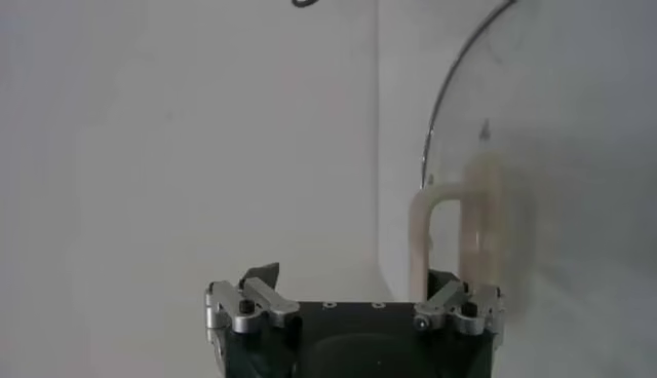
Would you say the surface at column 329, row 80 or the surface at column 624, row 163 is farther from the camera? Answer: surface at column 329, row 80
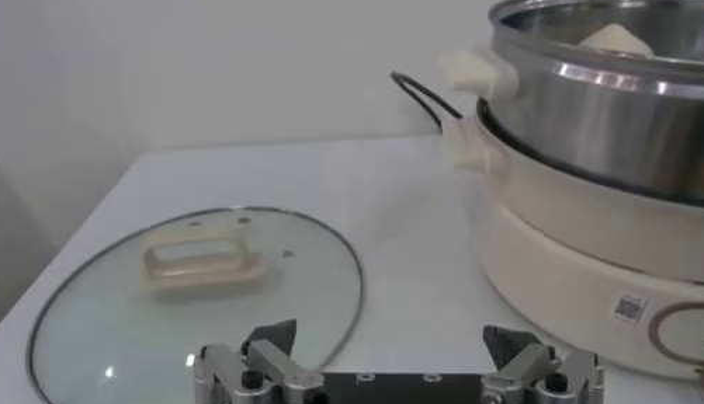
Would you say the surface at column 121, row 173 or the surface at column 586, row 86 is farther from the camera? Answer: surface at column 121, row 173
